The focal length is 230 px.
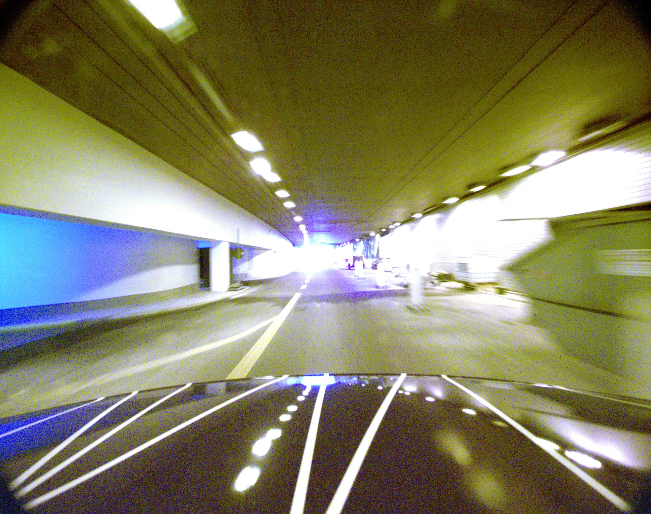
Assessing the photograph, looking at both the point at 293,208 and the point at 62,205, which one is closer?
the point at 62,205

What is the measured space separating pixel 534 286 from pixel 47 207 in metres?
8.22

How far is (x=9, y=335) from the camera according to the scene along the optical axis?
5670 mm

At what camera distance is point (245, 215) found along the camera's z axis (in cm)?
1320

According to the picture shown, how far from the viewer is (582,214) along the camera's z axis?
633 centimetres

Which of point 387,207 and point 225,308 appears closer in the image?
point 225,308

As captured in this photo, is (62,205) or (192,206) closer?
(62,205)

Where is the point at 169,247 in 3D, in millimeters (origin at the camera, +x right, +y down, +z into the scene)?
(-6196, -462, 9008)

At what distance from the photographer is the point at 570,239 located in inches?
123

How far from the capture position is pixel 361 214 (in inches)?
599

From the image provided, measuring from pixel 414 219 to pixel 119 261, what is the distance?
17.4m

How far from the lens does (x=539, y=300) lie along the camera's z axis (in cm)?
371

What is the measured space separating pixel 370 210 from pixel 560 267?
35.9 feet

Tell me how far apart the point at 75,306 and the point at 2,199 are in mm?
4914

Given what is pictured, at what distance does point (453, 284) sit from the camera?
12.2 m

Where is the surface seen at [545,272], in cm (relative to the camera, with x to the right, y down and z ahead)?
(342, 20, 357)

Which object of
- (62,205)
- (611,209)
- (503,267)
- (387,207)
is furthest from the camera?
(387,207)

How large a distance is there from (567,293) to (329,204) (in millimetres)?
9832

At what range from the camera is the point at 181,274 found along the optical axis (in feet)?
32.0

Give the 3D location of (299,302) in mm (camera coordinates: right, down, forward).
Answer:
(-1065, 1639, 8751)

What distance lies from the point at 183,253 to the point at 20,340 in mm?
4993

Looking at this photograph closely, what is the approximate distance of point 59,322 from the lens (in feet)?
21.2

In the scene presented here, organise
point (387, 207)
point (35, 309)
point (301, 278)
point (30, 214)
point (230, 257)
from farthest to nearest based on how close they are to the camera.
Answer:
1. point (301, 278)
2. point (387, 207)
3. point (230, 257)
4. point (35, 309)
5. point (30, 214)
